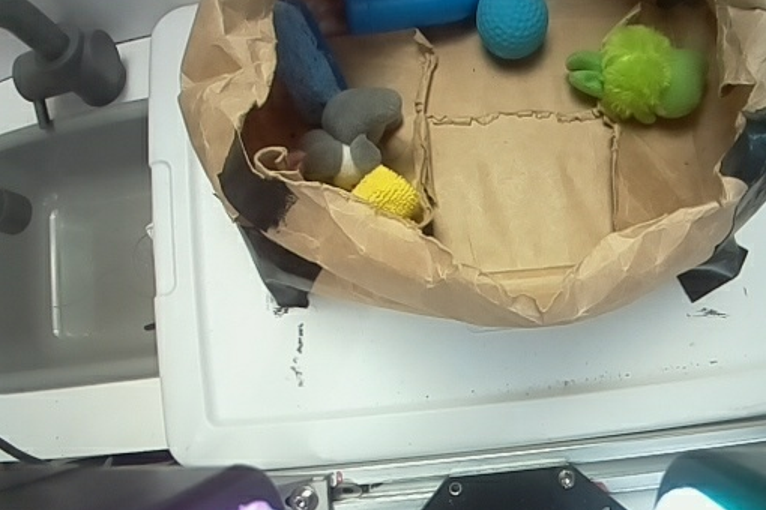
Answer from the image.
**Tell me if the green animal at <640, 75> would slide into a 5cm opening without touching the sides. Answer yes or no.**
no

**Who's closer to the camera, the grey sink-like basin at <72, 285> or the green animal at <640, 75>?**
the green animal

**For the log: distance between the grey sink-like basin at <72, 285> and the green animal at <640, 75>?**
approx. 40.0cm

